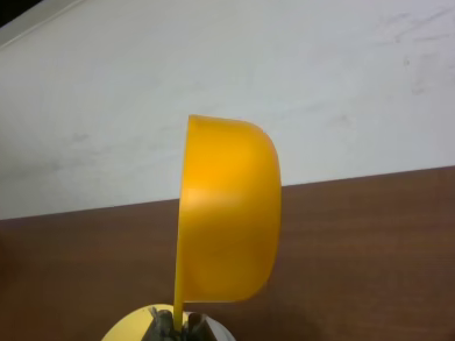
how long is the thing, the scoop
Measure in inches. Number only.
2.0
The scoop less wide than 0.5 inches? Write 1 for yes and 0 for no.
0
